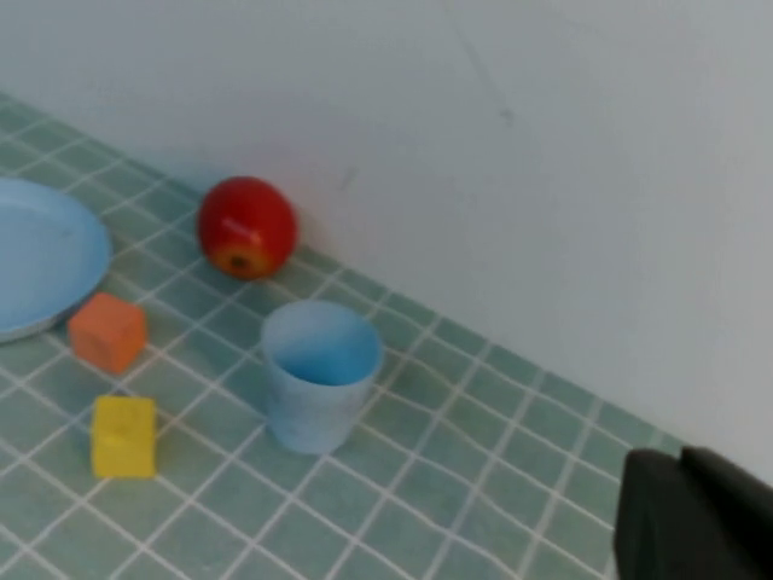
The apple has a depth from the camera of 22.5 inches.
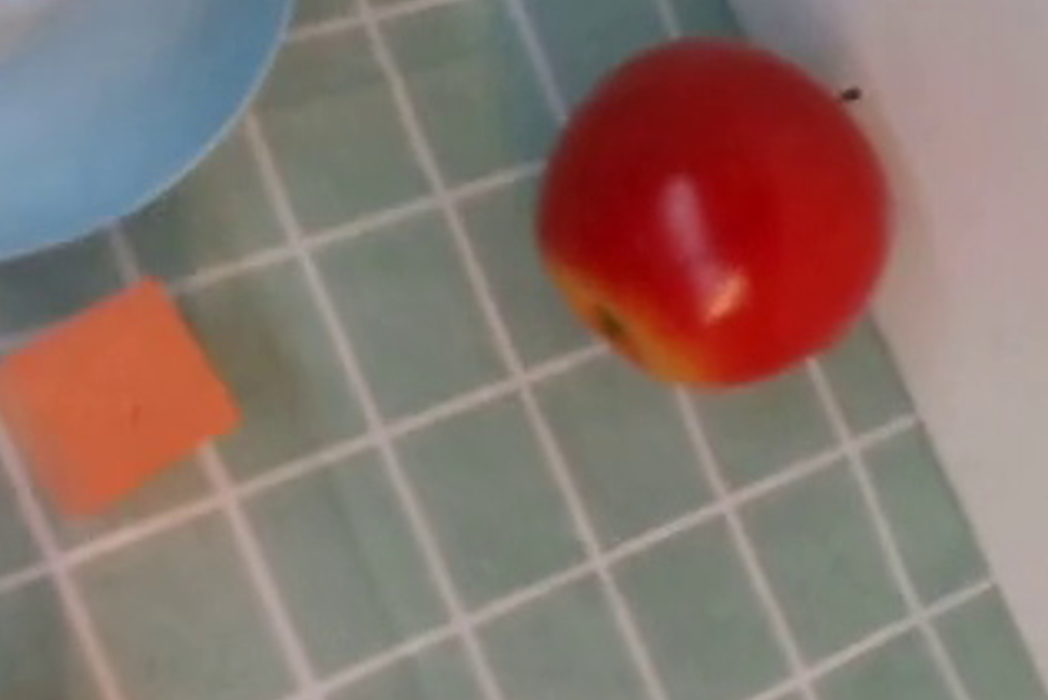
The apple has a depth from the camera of 17.7 inches.
